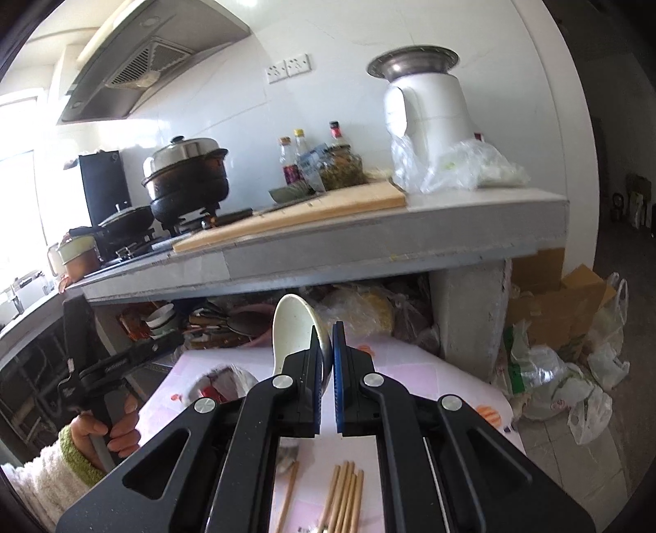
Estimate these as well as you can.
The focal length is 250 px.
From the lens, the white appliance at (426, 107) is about 49.1 cm away.
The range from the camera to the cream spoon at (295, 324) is 15.7 cm.
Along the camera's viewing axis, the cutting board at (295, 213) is 39.4 cm out.
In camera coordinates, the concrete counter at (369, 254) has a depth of 36.8 cm.
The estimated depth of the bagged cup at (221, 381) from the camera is 31.3 cm.
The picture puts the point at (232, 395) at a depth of 31.5 cm.
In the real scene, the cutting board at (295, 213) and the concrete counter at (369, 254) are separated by 13.4 cm, point to point.
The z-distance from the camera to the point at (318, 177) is 73.3 cm.
